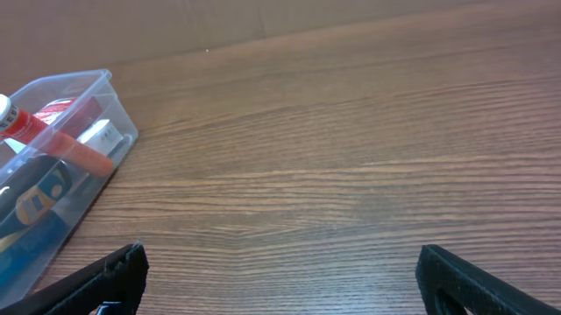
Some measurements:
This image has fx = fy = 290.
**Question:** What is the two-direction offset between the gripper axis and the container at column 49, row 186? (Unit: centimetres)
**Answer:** Left by 23.2 cm; down by 7.5 cm

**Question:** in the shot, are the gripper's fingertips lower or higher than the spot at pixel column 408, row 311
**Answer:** Higher

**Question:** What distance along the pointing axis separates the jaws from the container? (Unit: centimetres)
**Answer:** Roughly 17.3 cm

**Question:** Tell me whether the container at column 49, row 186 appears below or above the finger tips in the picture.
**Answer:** Above

